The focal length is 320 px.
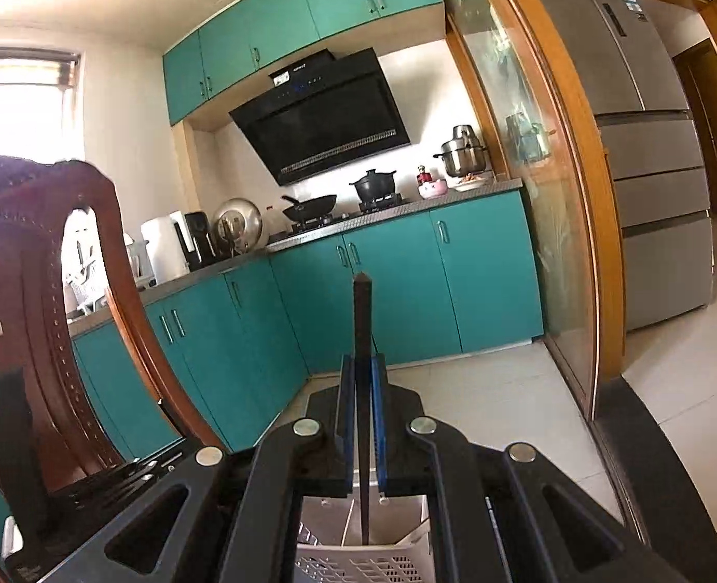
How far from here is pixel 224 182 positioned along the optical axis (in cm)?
207.0

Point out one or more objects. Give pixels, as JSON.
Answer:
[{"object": "fridge", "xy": [655, 154]}, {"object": "chair", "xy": [22, 310]}]

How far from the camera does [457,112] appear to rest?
1.60 m

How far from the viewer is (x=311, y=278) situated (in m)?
1.58

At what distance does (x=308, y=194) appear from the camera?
195.3 centimetres

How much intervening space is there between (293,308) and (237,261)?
41.8 centimetres

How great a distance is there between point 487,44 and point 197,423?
59.13 inches

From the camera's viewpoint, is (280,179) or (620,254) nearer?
(620,254)

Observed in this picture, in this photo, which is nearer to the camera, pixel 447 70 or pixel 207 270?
pixel 207 270

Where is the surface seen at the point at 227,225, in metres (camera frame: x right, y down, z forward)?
(-0.721, -0.359, 1.634)

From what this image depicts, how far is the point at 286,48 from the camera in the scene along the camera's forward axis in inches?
52.86

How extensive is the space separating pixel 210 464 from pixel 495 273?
56.63 inches

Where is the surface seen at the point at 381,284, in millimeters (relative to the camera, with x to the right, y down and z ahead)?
(108, -34, 1499)

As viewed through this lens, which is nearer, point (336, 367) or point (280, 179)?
point (336, 367)

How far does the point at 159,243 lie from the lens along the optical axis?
105.0 centimetres

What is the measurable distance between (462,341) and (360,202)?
892 mm

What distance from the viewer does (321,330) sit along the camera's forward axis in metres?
1.66

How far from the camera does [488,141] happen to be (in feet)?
5.06
